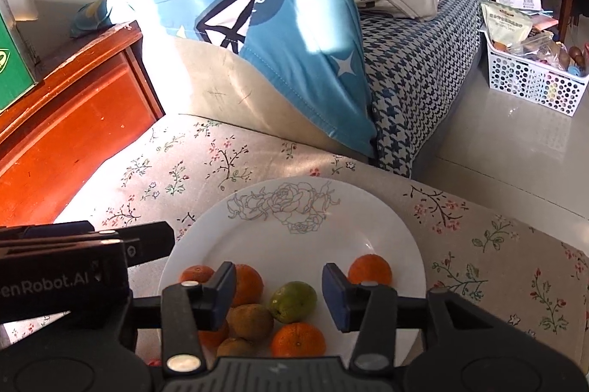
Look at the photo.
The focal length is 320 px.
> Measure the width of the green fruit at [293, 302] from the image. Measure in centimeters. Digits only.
3.2
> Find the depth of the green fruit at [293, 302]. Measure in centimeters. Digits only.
19.7
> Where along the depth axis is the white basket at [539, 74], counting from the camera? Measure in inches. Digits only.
27.2
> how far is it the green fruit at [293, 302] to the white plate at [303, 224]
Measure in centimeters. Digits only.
8.2
